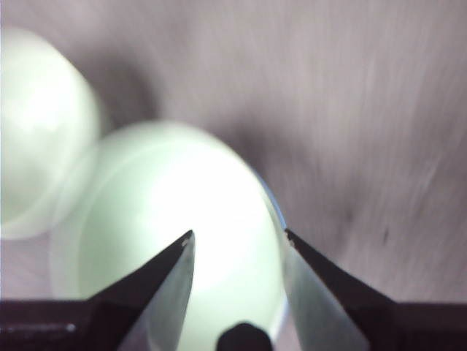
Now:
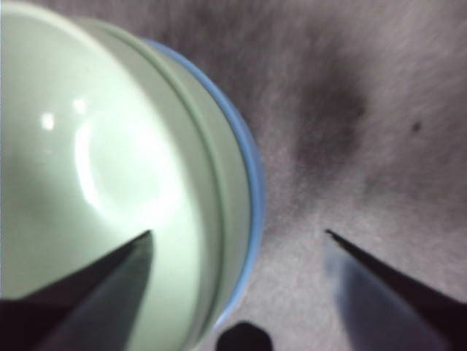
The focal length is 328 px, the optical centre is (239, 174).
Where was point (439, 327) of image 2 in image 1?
on the gripper
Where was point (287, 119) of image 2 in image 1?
[296, 216]
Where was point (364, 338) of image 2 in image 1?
on the gripper
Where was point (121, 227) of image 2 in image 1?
hidden
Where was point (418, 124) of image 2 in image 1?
[387, 233]
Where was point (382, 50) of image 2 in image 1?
[365, 181]
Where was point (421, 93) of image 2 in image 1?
[389, 213]
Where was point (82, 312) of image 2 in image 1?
on the gripper
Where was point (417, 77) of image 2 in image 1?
[386, 202]
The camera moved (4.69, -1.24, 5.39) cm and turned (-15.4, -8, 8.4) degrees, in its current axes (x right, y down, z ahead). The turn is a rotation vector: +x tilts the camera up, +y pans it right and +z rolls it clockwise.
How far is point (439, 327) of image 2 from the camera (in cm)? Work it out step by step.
In image 1: it moves with the camera, so can't triangulate
Depth by eye ≈ 7.0 cm
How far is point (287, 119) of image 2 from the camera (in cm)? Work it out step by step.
In image 1: (296, 216)
Lens distortion: small
Corrected for the turn = (296, 216) rotated by (15.4, 8, -8.4) degrees = (344, 115)
Parallax in x = 344 − 287 = 57 px
Pixels from centre = 344 − 239 = 105 px
Depth = (focal length × move right − pixels from centre × move ahead) / parallax = (328 × 4.69 − 105 × 5.39) / 57 = (1538.32 − 565.95) / 57 = 972.37 / 57 = 17.1 cm
